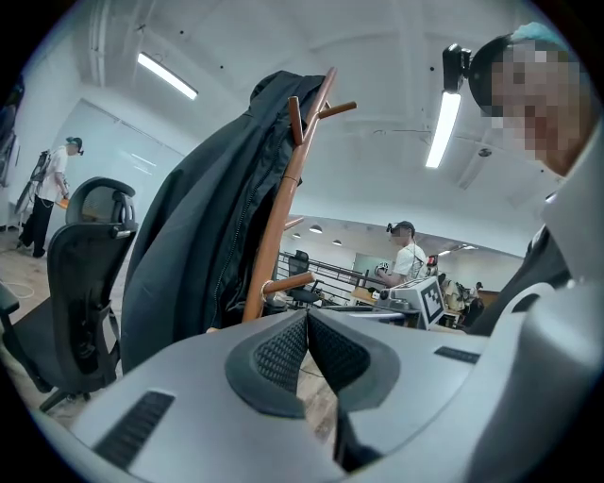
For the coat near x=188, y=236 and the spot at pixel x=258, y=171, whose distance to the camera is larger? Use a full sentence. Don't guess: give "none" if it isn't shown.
Depth comparison of the coat near x=188, y=236 and the spot at pixel x=258, y=171: the farther is the spot at pixel x=258, y=171.
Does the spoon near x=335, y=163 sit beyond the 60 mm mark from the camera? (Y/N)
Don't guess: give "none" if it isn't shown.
none
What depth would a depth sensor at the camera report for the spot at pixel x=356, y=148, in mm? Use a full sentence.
The camera is separated from the spot at pixel x=356, y=148 by 2797 mm.
